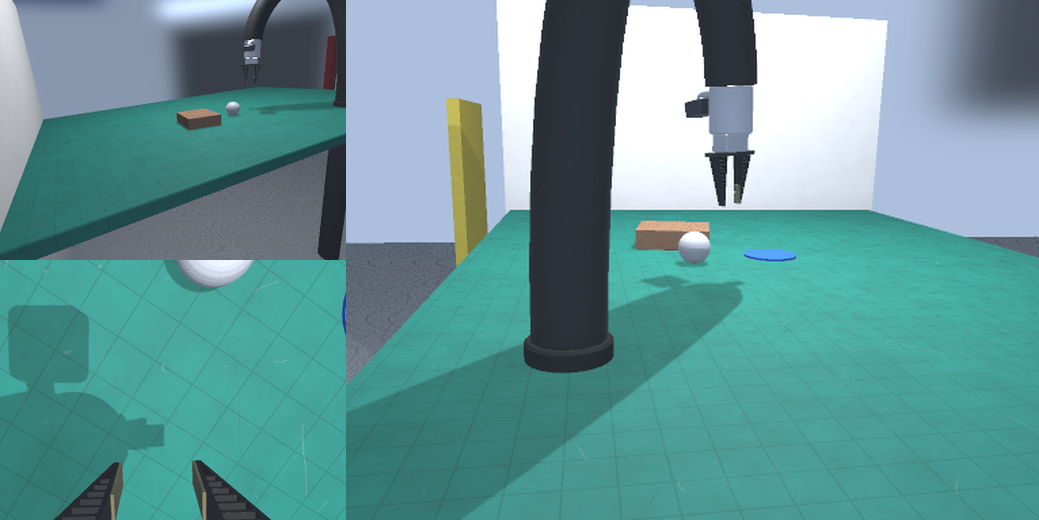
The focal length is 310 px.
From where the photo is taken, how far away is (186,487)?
26.9cm

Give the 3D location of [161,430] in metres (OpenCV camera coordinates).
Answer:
(-0.010, 0.035, 0.259)

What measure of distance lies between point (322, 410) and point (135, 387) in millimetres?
161

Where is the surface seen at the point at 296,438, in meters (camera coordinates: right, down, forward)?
(0.107, 0.042, 0.272)

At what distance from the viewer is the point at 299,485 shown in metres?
0.280

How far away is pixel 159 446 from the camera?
26.1 cm

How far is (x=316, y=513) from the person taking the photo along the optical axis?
0.938 ft

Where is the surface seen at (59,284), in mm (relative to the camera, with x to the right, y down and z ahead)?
(-88, -81, 232)

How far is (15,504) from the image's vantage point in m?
0.255

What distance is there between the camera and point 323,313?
0.258 meters

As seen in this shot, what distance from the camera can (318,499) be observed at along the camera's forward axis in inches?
11.17

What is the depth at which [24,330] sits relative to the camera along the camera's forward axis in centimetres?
23.4

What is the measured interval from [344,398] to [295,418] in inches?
1.78

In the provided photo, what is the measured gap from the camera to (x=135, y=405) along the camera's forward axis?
0.830ft
